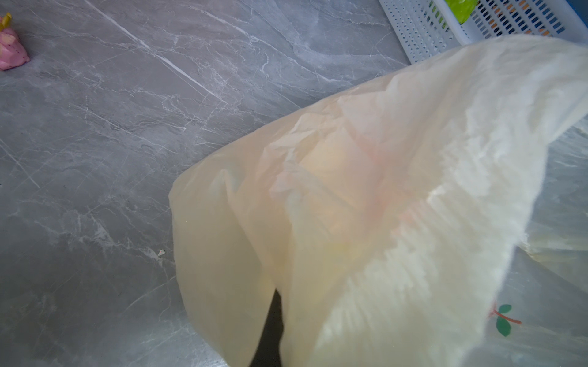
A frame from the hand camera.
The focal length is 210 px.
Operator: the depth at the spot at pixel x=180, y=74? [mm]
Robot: 314 millimeters
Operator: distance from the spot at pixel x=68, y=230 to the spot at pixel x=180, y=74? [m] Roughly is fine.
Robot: 0.24 meters
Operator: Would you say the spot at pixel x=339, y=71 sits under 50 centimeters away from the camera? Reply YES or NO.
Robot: YES
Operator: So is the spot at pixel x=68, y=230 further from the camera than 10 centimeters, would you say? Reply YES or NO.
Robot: YES
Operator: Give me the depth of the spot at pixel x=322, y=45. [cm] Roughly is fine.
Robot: 38 centimeters
